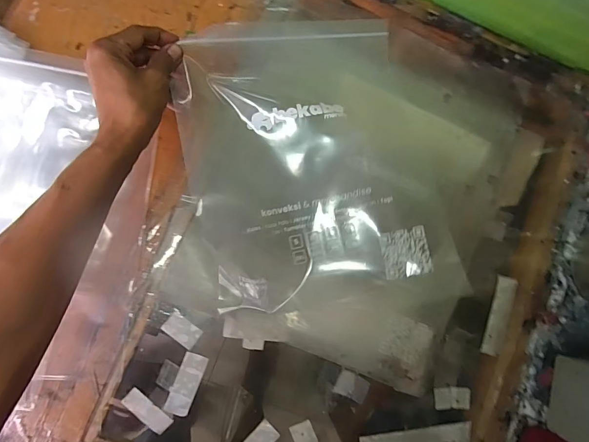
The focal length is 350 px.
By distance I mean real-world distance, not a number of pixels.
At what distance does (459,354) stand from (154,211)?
1.354ft

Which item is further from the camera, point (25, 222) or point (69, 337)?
point (69, 337)

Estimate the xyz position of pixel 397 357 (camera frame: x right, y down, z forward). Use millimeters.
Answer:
(126, 168, 430)

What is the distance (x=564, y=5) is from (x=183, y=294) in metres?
0.47

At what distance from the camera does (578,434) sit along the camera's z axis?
39.7 centimetres

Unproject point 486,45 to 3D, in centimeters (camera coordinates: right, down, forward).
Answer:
(25.8, -23.6, 47.1)

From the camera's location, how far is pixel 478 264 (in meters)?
0.45

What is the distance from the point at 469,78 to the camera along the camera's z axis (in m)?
0.46

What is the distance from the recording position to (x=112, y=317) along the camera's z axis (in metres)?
0.40

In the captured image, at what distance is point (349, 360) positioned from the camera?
16.61 inches

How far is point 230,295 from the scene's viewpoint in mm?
412

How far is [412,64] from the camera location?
451mm

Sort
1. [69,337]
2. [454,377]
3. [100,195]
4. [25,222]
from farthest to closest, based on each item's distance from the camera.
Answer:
[454,377], [69,337], [100,195], [25,222]

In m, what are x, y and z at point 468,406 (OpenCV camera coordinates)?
(0.216, 0.230, 0.435)

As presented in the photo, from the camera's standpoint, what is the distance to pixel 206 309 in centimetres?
41.1

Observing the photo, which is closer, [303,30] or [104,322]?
[104,322]

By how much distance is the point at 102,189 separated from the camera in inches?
12.12

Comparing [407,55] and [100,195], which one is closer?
[100,195]

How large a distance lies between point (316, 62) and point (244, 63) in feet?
0.30

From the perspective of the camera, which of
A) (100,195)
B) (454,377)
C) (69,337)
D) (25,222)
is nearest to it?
(25,222)

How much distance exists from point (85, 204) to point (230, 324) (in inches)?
8.13

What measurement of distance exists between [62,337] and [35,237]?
0.17 metres

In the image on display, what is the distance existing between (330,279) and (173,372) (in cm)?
21.2
